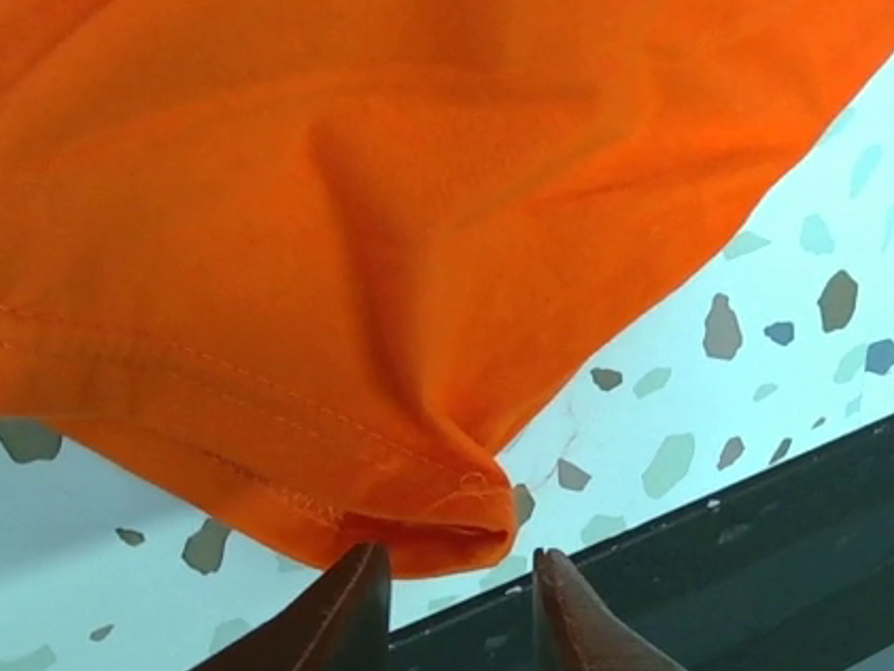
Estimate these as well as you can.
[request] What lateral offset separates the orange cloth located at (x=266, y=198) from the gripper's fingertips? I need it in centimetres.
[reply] Close to 3.4 cm left.
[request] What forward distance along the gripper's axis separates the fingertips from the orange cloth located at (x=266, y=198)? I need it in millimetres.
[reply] Roughly 49 mm ahead of the tips.
